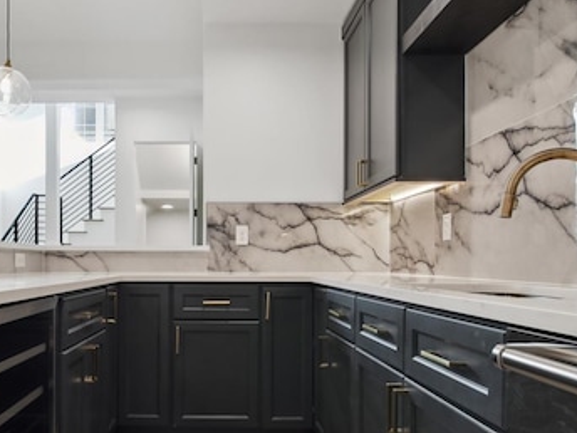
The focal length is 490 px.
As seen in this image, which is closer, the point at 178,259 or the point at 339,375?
the point at 339,375

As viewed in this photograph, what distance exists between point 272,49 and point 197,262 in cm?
141

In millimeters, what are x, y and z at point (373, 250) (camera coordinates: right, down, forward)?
(505, 231, 3256)

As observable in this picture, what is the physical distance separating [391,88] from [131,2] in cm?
209

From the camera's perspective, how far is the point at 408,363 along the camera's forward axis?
138 centimetres

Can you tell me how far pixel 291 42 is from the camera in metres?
3.23

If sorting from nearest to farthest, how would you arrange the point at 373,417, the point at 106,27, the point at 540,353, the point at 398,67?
the point at 540,353
the point at 373,417
the point at 398,67
the point at 106,27

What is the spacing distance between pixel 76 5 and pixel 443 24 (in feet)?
8.60

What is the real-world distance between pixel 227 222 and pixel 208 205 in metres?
0.16

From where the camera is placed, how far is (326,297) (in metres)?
2.38

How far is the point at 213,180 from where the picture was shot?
306cm

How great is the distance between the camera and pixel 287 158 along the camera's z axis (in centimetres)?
316

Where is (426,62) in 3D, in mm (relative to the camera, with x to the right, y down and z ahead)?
(589, -674, 2472)

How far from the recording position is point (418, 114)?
2.44 metres

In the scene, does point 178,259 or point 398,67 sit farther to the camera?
point 178,259

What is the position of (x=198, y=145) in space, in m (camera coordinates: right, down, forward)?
(-1.08, -0.83, 5.80)

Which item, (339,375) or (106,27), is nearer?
(339,375)

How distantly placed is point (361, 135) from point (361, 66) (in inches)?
14.7

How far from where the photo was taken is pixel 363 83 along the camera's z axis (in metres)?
2.89

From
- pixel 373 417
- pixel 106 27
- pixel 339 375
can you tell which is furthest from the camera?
pixel 106 27

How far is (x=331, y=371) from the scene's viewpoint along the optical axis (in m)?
2.23

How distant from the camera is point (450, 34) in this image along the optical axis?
7.51 ft

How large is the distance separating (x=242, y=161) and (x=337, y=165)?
59 centimetres
